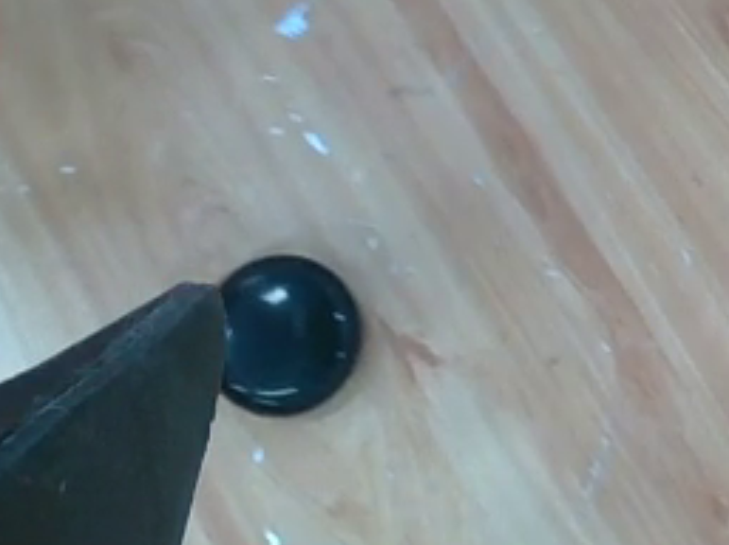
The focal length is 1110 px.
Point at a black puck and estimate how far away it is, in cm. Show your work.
Location: (293, 313)
Opposite edges: (292, 256), (292, 413)
Span in the image = 413 - 256 = 157 px
Real span ≈ 4.7 cm
Depth = focal length · real span / span in the image = 1110 · 4.7 / 157 = 33.2 cm
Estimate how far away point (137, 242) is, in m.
0.35
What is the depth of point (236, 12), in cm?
36.8
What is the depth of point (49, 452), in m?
0.10
